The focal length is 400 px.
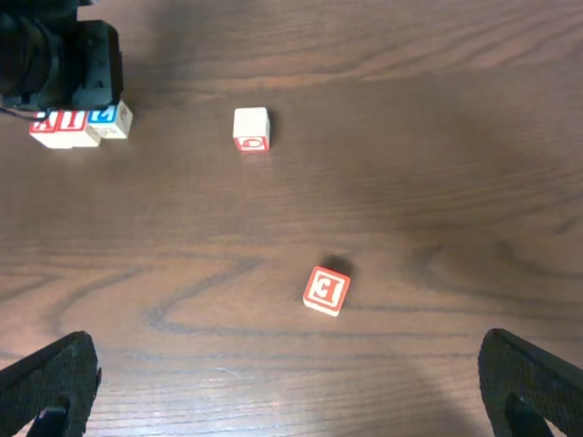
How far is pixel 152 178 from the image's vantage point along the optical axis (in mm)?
390

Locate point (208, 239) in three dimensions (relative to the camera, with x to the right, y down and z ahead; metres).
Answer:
(-0.077, 0.019, 0.365)

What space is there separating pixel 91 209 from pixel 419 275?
315 mm

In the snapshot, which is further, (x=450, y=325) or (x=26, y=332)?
(x=26, y=332)

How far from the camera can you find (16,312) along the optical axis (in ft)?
1.17

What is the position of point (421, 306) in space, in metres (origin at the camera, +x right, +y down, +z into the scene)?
(0.109, 0.073, 0.333)

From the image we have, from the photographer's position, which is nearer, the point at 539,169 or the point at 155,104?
the point at 539,169

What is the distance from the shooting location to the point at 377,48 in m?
0.42

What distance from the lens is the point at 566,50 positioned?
0.40 metres

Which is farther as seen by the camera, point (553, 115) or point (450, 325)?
point (553, 115)

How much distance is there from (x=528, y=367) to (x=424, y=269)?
274 mm

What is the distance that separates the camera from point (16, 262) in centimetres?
37.2

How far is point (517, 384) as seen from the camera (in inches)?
3.11

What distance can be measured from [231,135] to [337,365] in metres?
0.24

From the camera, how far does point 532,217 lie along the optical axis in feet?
1.15

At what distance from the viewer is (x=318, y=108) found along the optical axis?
40.2cm

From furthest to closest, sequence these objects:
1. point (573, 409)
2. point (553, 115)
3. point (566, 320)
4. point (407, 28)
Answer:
point (407, 28) → point (553, 115) → point (566, 320) → point (573, 409)

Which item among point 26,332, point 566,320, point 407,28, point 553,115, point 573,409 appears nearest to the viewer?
point 573,409

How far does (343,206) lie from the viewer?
1.201ft

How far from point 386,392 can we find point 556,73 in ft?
1.14

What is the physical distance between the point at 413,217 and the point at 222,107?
222mm

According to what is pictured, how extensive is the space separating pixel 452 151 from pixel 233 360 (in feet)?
0.90

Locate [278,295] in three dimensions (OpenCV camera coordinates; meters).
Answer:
(-0.012, 0.067, 0.344)
